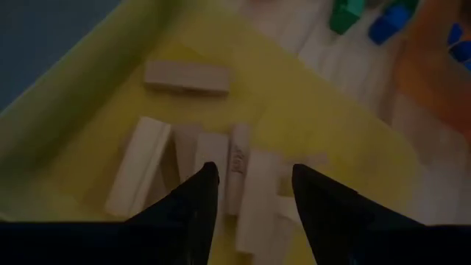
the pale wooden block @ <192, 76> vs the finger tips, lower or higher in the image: Higher
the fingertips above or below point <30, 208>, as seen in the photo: Above
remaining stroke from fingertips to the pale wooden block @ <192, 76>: 4.8 inches
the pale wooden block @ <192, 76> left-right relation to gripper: Left
